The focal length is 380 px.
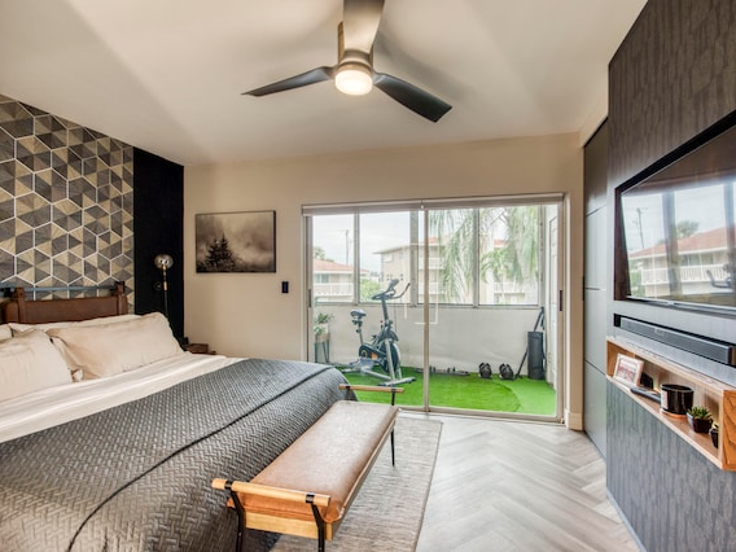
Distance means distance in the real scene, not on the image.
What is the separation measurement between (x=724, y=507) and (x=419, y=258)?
271cm

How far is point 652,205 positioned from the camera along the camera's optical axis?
1.59 m

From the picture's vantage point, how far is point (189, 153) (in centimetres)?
372

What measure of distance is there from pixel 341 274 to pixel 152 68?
89.5 inches

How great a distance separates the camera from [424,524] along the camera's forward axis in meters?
1.95

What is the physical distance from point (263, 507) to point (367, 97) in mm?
2398

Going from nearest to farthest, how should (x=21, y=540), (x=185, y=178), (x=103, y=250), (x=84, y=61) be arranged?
(x=21, y=540)
(x=84, y=61)
(x=103, y=250)
(x=185, y=178)

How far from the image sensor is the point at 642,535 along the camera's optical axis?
1.69 meters

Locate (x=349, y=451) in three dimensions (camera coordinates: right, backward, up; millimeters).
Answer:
(-85, -1741, -808)

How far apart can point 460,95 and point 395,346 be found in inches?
90.8

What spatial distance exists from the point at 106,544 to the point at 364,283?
9.58 ft

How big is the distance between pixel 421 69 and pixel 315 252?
2.14 m

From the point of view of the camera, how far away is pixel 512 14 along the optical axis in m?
1.75

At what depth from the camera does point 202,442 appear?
1581 mm

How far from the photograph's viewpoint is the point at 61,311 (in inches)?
114

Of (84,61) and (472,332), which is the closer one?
(84,61)

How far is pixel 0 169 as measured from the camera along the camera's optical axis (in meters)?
2.60

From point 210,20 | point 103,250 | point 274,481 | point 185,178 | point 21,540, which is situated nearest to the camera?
point 21,540

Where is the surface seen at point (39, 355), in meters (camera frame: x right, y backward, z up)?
(-1.86, -2.20, -0.45)

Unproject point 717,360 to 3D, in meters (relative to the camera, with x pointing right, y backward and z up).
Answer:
(1.10, -1.16, -0.27)

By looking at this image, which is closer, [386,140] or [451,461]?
[451,461]

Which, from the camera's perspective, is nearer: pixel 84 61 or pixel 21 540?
pixel 21 540

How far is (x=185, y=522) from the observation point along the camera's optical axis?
1.24 meters
